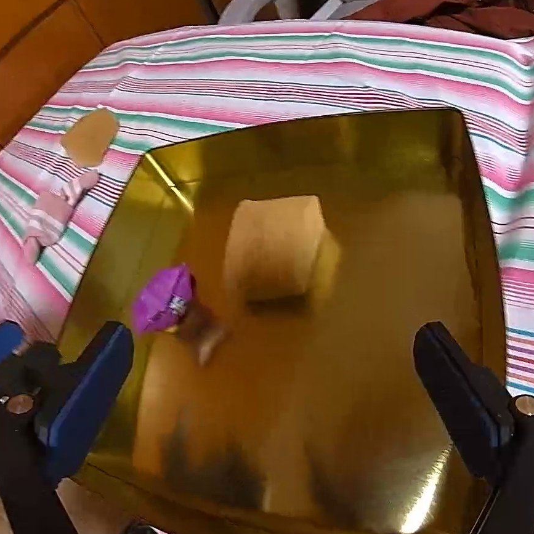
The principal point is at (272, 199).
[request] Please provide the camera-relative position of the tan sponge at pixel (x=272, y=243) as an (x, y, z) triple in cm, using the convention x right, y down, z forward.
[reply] (0.0, 1.6, 24.3)
